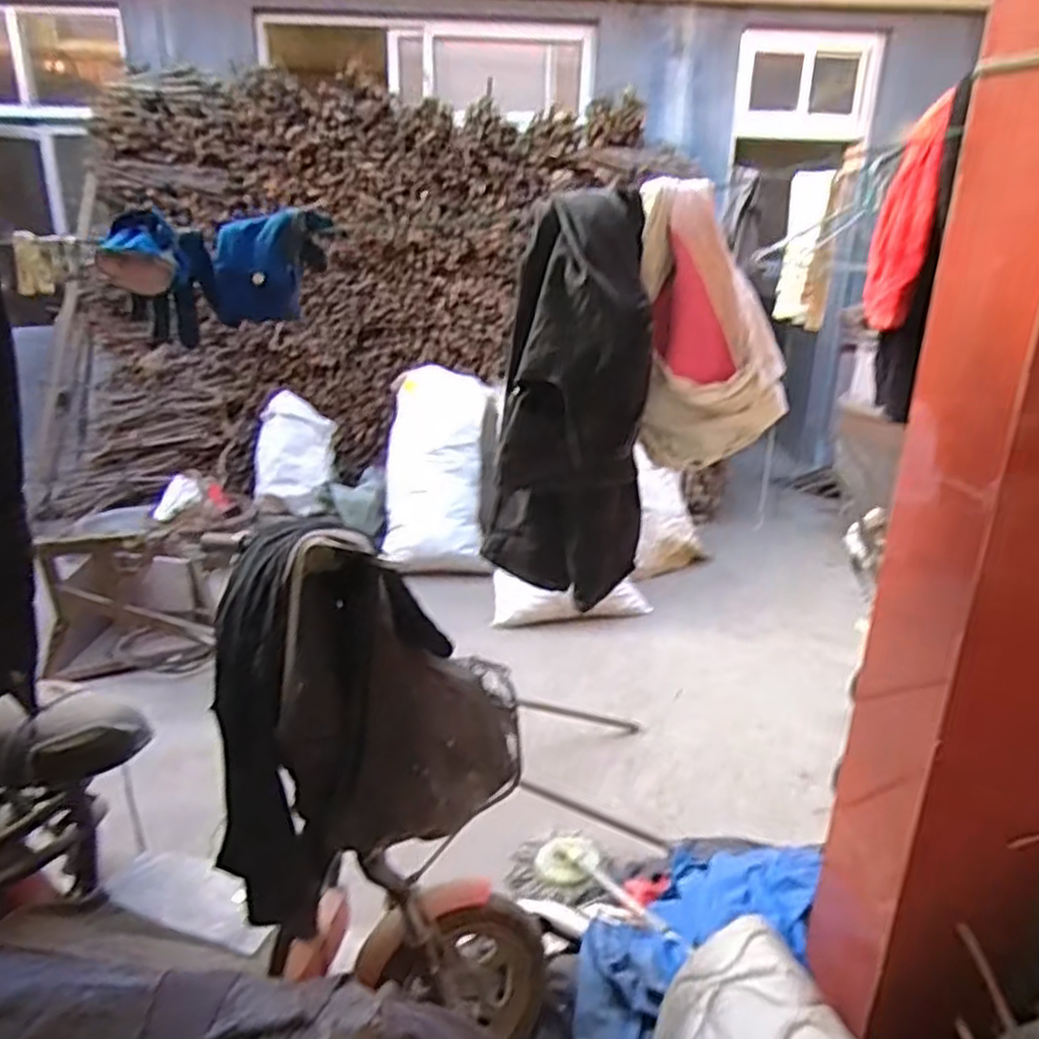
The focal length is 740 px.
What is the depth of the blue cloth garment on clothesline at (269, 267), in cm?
95.6
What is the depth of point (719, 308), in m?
0.89
